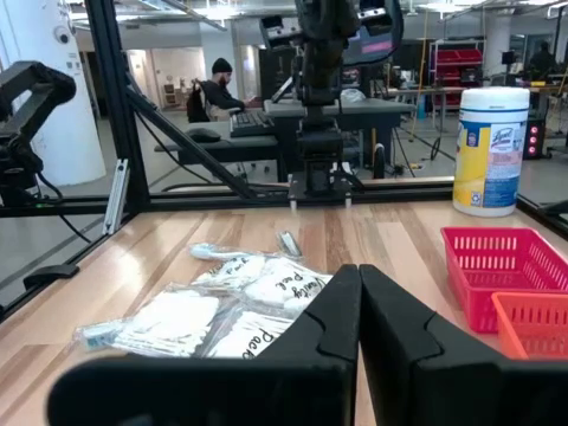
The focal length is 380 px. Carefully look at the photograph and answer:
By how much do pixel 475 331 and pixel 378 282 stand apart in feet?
1.091

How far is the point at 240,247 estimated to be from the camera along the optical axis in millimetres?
595

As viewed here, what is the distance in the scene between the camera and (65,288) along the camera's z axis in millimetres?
516

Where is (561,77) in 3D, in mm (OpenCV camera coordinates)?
(2983, -1460, 3828)

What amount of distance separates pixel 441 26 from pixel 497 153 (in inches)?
186.21

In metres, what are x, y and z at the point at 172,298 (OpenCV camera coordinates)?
(-0.110, 0.086, 0.395)

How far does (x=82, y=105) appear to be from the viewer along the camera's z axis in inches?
151.89

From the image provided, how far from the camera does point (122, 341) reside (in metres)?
0.362

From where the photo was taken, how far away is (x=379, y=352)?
0.253 feet

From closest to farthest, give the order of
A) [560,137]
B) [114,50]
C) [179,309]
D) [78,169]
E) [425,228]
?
1. [179,309]
2. [425,228]
3. [114,50]
4. [78,169]
5. [560,137]

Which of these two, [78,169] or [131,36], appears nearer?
[78,169]

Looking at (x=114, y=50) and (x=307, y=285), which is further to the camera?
(x=114, y=50)

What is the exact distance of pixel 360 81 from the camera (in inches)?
51.80

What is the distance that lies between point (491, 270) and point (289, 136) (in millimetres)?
784

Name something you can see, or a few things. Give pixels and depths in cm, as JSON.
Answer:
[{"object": "baskets", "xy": [511, 266], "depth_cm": 45.1}, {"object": "packets", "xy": [239, 295], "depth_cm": 39.7}]

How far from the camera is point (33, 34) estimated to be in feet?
11.943

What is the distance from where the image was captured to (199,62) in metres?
4.710
